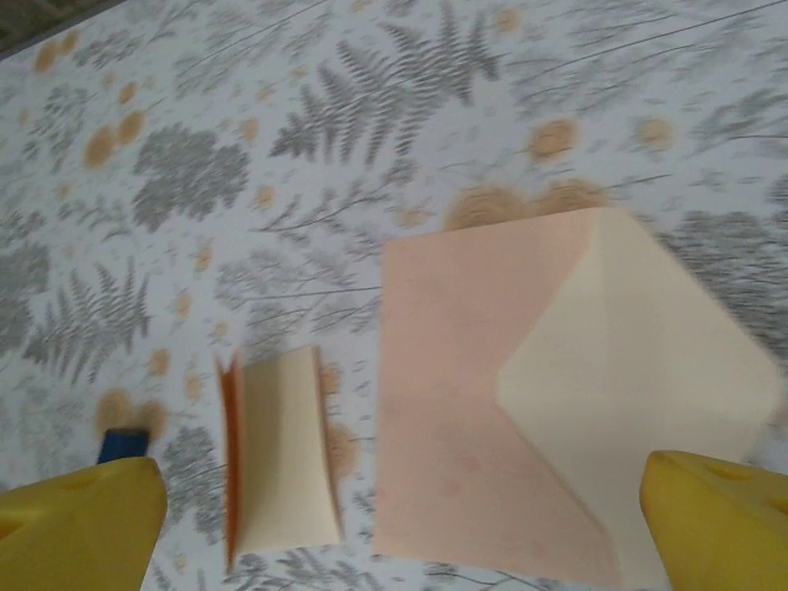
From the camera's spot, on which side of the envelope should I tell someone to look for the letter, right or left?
left

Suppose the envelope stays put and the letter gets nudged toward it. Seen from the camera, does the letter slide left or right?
right

